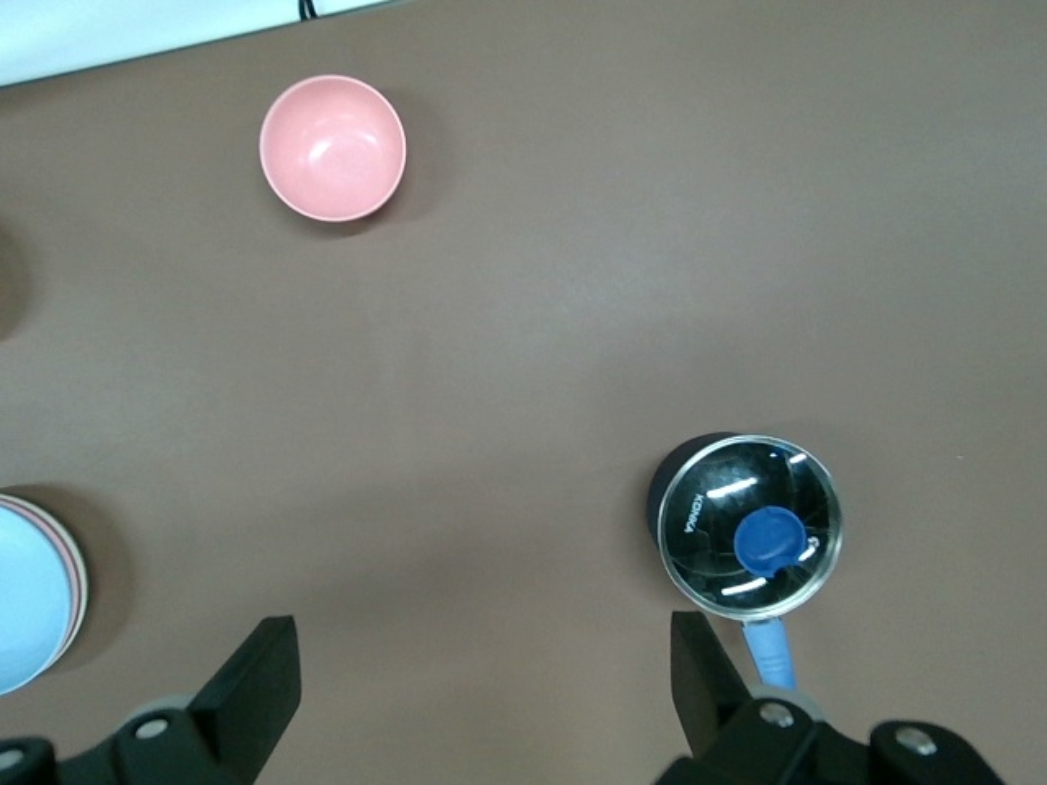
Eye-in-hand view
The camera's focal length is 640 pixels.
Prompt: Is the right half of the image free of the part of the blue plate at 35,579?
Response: yes

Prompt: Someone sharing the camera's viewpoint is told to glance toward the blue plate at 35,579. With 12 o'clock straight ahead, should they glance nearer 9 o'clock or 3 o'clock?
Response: 9 o'clock

